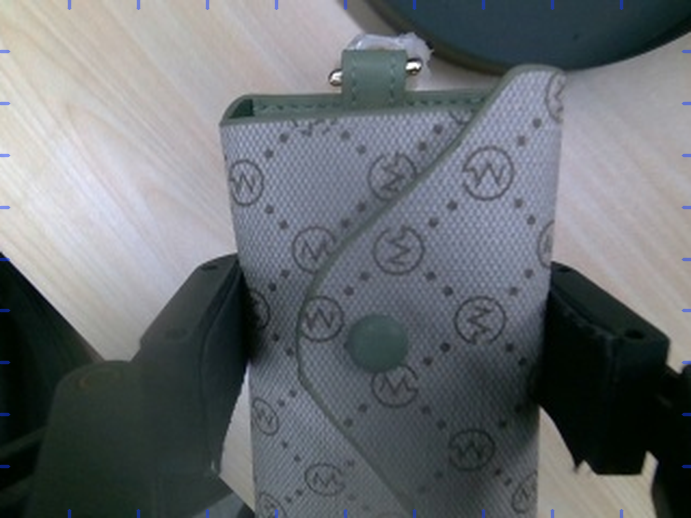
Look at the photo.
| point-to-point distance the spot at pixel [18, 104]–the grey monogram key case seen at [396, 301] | 186mm |
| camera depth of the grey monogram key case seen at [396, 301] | 78mm |
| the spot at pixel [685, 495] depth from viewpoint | 60mm |
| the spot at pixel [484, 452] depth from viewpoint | 84mm |
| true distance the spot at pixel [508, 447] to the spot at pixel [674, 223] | 137mm |
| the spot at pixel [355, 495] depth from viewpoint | 87mm |
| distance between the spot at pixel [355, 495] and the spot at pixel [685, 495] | 52mm |
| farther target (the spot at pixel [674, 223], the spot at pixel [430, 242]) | the spot at pixel [674, 223] |
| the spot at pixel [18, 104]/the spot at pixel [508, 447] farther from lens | the spot at pixel [18, 104] |
